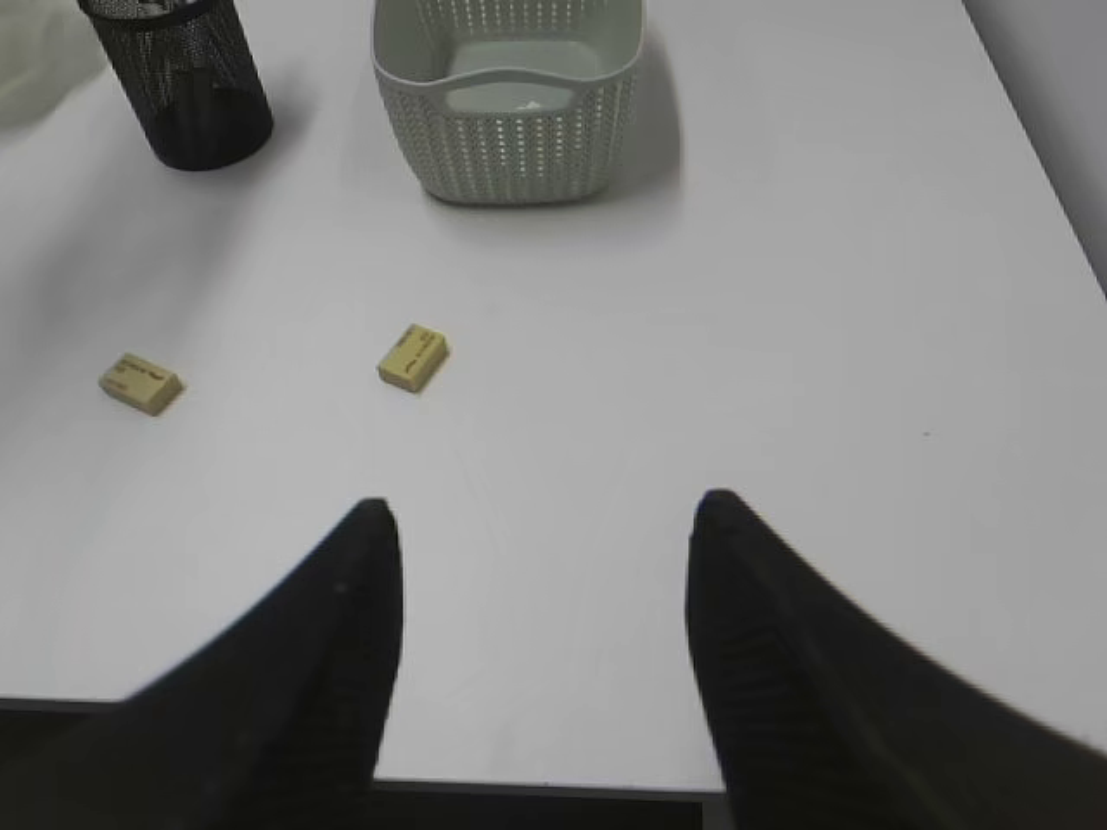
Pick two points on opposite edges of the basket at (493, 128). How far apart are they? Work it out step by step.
Real size ≈ 12.8 cm
Edge pixels: (384, 102), (632, 102)
Apparent size = 632 − 384 = 248 px
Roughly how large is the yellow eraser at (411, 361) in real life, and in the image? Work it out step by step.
Real size ≈ 3.3 cm
Edge pixels: (394, 384), (434, 332)
Apparent size = √((434 − 394)² + (384 − 332)²) = 66 px
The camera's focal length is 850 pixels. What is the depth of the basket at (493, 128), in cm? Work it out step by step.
Depth = focal length × real size ÷ apparent size = 850 × 12.8 ÷ 248 = 43.9 cm
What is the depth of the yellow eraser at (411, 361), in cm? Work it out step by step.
Depth = focal length × real size ÷ apparent size = 850 × 3.3 ÷ 66 = 42.5 cm
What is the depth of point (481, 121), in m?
0.434
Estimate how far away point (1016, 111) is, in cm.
52.8
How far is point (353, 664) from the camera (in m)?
0.095
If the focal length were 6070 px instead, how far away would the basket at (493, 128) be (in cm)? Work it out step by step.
Depth = focal length × real size ÷ apparent size = 6070 × 12.8 ÷ 248 = 313.3 cm
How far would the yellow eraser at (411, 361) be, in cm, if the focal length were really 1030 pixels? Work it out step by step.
Depth = focal length × real size ÷ apparent size = 1030 × 3.3 ÷ 66 = 51.5 cm
